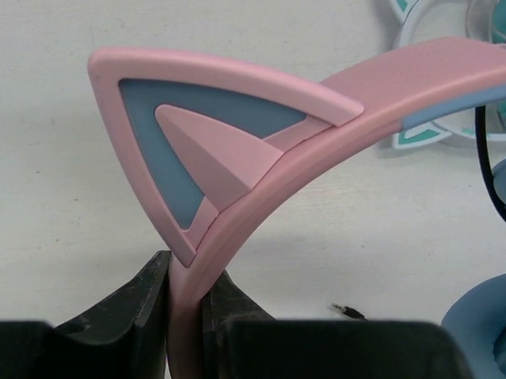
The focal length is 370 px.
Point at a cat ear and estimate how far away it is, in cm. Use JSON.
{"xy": [426, 134], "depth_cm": 34.0}
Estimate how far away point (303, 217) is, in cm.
36.2
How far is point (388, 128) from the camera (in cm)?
7.4
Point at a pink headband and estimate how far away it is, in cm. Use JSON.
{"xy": [219, 139], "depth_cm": 7.9}
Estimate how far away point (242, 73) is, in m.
0.07
